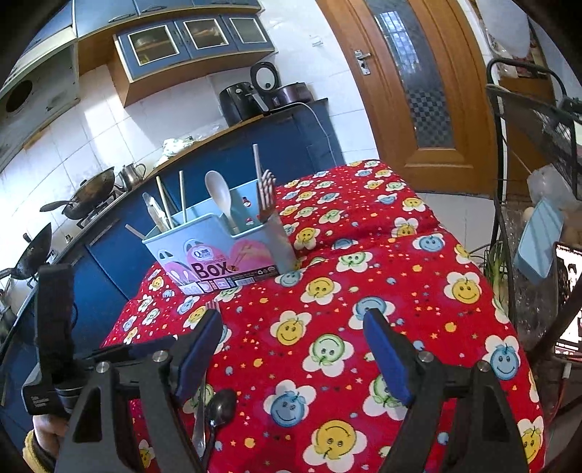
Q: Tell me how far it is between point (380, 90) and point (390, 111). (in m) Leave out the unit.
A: 0.156
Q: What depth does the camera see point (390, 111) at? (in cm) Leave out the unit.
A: 108.4
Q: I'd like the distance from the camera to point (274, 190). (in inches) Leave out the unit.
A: 8.3
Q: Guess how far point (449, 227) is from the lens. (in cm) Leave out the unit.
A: 99.1
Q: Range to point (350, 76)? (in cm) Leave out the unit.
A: 107.4
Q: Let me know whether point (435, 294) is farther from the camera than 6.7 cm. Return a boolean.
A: true
